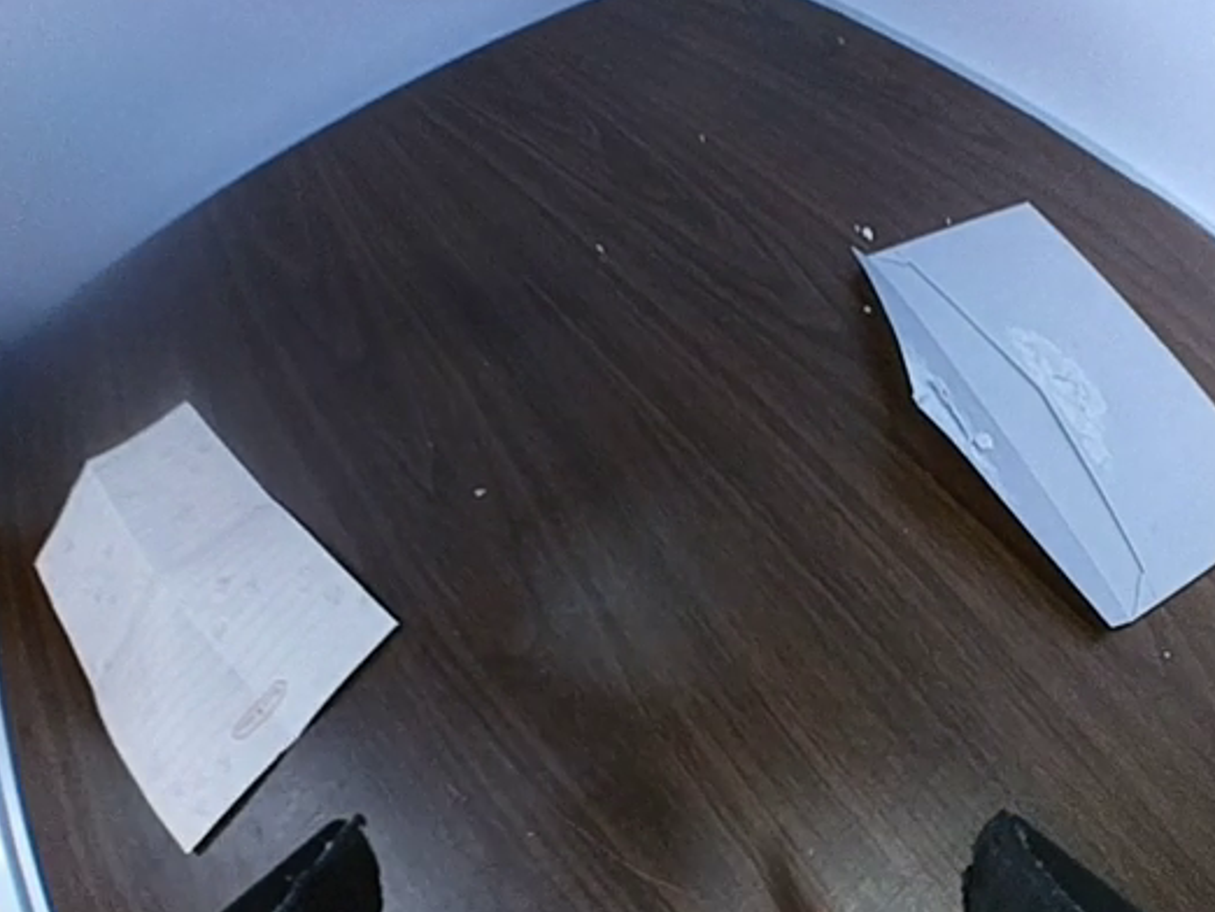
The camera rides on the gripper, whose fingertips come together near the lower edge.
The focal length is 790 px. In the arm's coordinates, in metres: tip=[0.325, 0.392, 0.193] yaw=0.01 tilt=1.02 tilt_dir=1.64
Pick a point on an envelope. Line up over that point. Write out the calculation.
Envelope: pixel (1046, 378)
Where the gripper would land: (727, 909)
Offset right in the picture ≈ 0.161 m
Offset up in the picture ≈ 0.209 m
Picture right, in the arm's axes = (cos(yaw), sin(yaw)) = (cos(0.01), sin(0.01)) = (1.000, 0.010)
Picture up, in the arm's axes = (-sin(yaw), cos(yaw)) = (-0.010, 1.000)
Move = offset right · picture right + offset up · picture up = 0.161 · (1.000, 0.010) + 0.209 · (-0.010, 1.000) = (0.159, 0.211) m
New position = tip + move = (0.325, 0.392) + (0.159, 0.211) = (0.484, 0.603) m
Distance to move = √(0.159² + 0.211²) = 0.264 m
Lined up before moving (within 0.02 m)? 0.264 ≥ 0.02, so no
